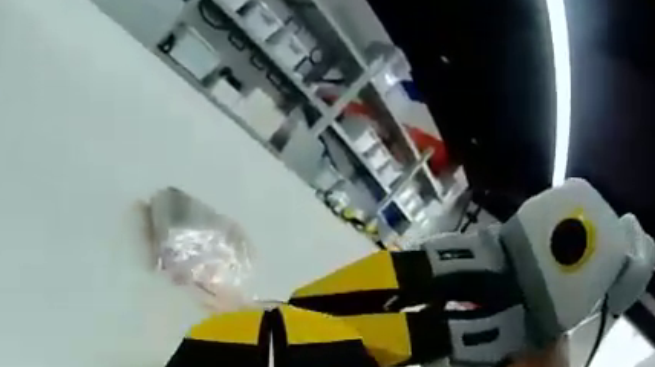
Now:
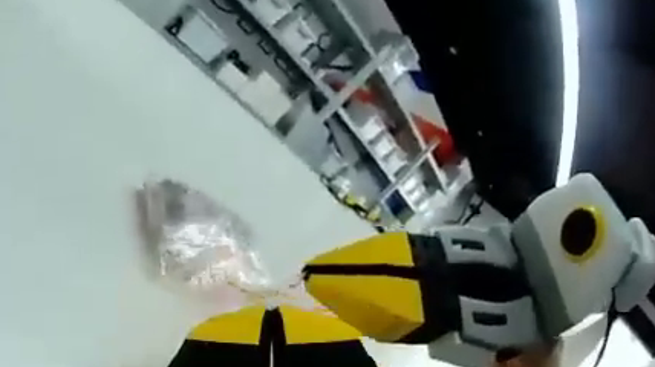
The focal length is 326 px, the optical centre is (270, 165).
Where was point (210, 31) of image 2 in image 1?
[202, 48]
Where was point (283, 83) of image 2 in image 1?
[276, 98]
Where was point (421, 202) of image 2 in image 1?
[417, 212]
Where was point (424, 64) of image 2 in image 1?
[415, 74]
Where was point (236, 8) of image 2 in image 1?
[227, 24]
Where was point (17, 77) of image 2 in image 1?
[20, 97]
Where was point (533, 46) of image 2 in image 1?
[523, 51]
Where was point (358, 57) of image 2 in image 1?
[350, 69]
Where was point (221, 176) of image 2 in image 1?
[222, 194]
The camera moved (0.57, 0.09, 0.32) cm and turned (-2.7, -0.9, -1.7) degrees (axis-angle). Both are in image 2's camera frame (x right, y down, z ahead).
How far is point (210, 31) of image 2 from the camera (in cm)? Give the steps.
Same point in image 1: (202, 48)
Lens distortion: too large to triangulate
Estimated depth ≈ 235.3 cm
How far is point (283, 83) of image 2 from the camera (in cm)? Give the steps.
Same point in image 1: (276, 98)
Lens distortion: small
Without the rotation = (276, 98) rotated by (2.7, 0.9, 1.7) degrees = (283, 82)
Shift in y = 82 - 83 = -1 px, too small to triangulate
Estimated depth ≈ 330.9 cm
